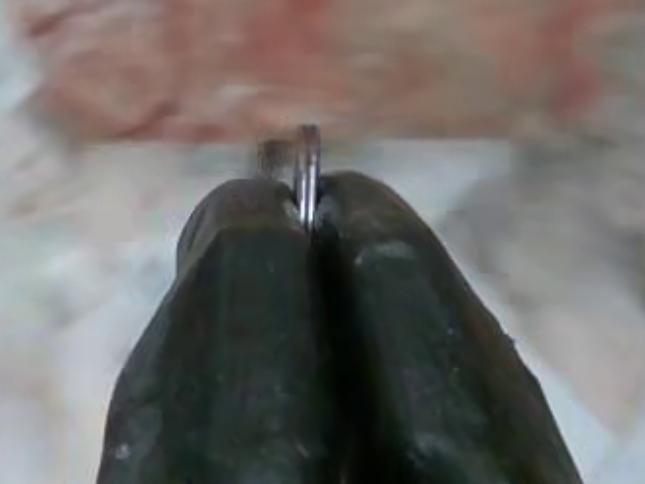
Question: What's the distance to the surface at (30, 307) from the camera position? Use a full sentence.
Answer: The camera is separated from the surface at (30, 307) by 94.7 centimetres.

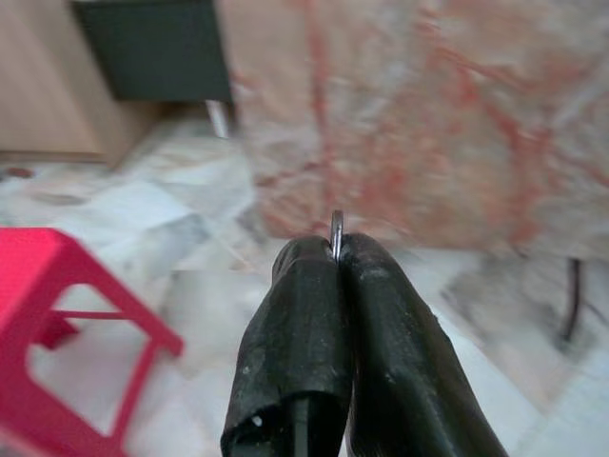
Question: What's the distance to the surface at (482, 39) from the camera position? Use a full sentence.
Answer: The camera is separated from the surface at (482, 39) by 50.2 centimetres.

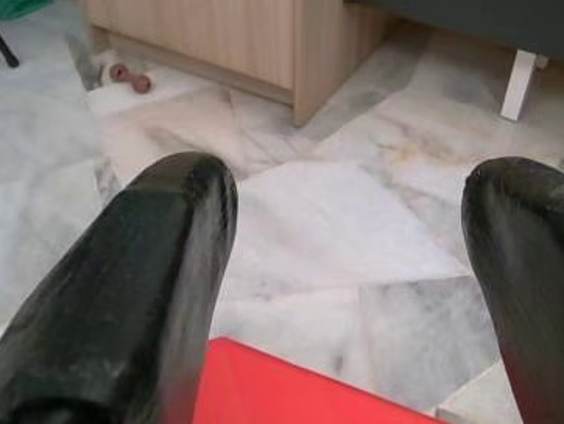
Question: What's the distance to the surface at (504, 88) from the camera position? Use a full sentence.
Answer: The camera is separated from the surface at (504, 88) by 137.4 centimetres.

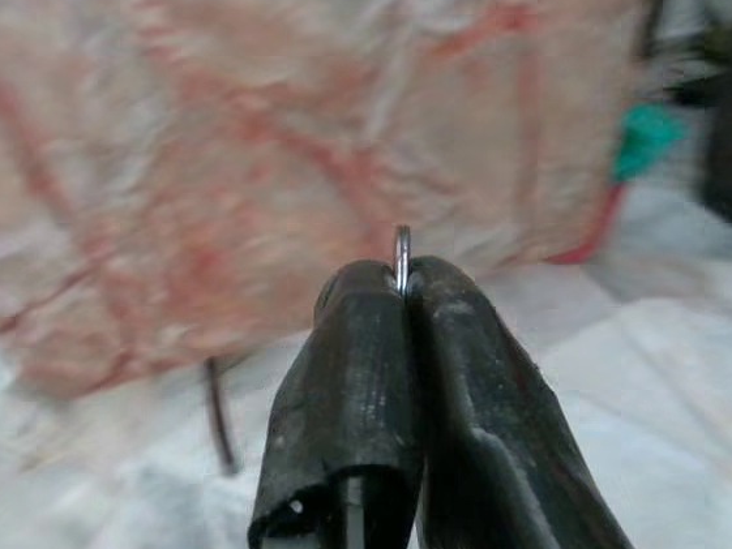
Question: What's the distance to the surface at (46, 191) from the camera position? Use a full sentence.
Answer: The camera is separated from the surface at (46, 191) by 53.7 centimetres.

